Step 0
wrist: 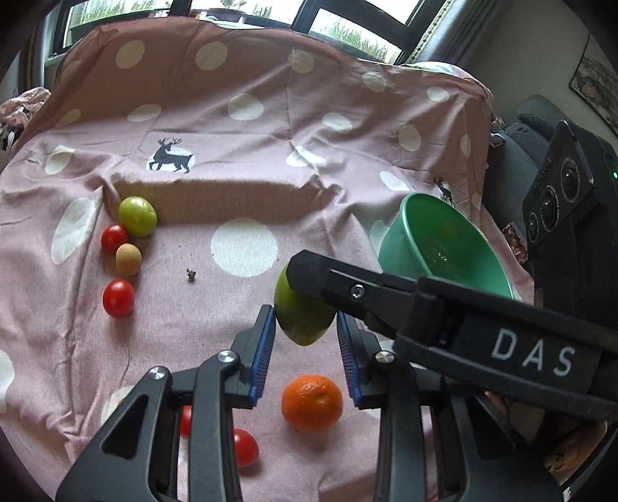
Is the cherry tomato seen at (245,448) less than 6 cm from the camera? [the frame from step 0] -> no
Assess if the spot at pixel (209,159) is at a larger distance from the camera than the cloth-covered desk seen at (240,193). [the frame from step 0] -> yes
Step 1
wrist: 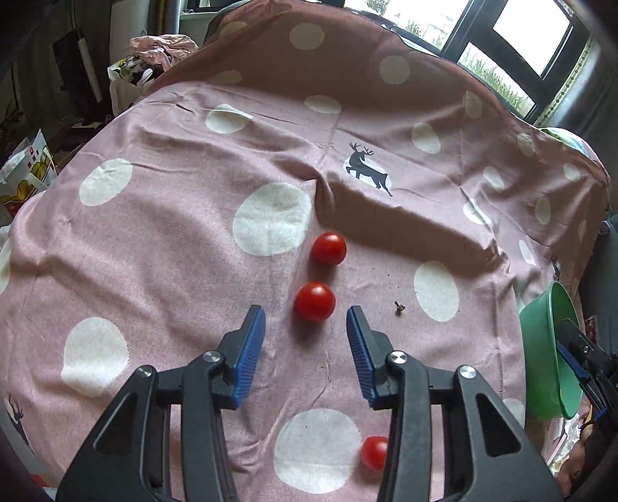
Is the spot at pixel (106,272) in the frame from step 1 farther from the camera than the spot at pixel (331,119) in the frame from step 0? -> no
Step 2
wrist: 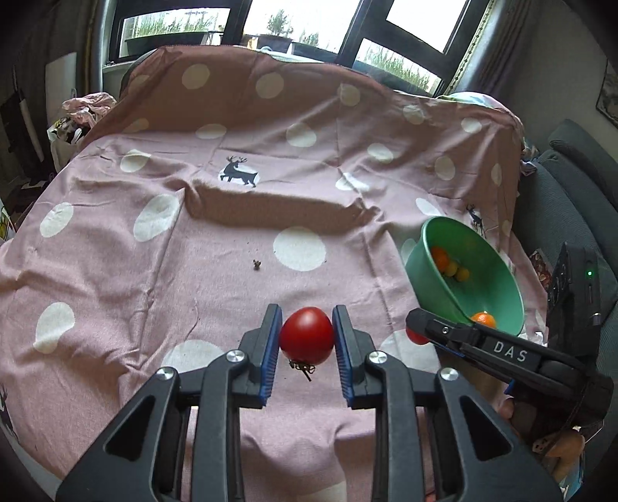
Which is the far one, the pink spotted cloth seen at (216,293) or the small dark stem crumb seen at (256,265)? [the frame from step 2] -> the small dark stem crumb
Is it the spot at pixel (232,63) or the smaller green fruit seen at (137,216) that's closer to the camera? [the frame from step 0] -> the smaller green fruit seen at (137,216)
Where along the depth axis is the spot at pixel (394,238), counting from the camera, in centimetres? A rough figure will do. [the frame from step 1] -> 23 cm
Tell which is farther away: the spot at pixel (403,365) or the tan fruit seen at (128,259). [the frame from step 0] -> the tan fruit seen at (128,259)
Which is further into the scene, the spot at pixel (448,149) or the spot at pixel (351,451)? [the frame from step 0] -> the spot at pixel (448,149)
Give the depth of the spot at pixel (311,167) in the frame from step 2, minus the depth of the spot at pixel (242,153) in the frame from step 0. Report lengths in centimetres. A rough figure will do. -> 11 cm
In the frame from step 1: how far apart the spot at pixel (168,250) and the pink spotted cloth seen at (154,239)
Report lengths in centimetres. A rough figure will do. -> 2 cm
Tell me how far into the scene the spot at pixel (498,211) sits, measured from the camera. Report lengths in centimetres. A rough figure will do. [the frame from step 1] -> 36 cm
